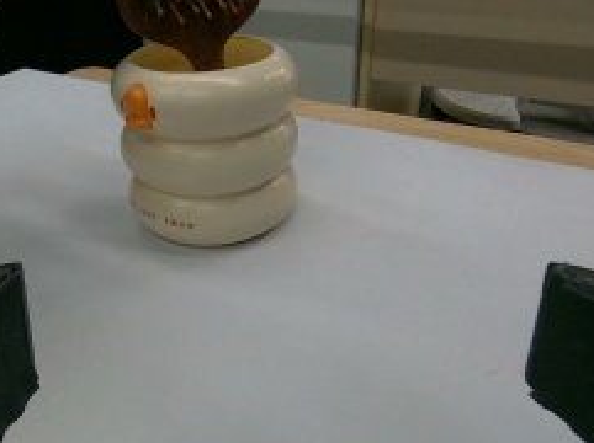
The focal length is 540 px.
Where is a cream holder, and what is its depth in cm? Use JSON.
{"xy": [208, 143], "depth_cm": 27.5}
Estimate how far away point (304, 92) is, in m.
1.604
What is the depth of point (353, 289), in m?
0.276
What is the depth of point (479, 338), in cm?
24.1
